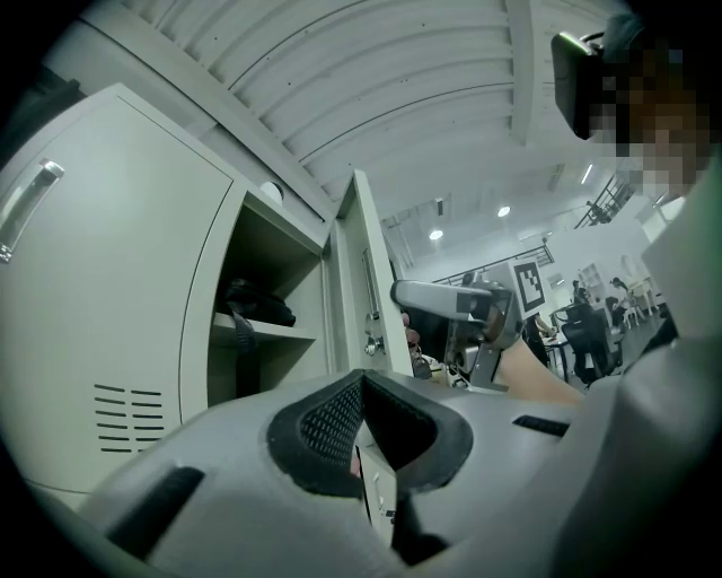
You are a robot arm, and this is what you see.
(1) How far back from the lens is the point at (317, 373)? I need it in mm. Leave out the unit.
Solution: 375
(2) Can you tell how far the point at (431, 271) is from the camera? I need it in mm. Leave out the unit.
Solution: 6010
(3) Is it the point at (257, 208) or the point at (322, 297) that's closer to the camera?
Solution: point at (257, 208)
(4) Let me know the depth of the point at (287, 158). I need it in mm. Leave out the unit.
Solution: 979
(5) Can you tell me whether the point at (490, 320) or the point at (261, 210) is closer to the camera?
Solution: point at (490, 320)
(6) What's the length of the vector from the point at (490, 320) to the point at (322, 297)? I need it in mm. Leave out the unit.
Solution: 371
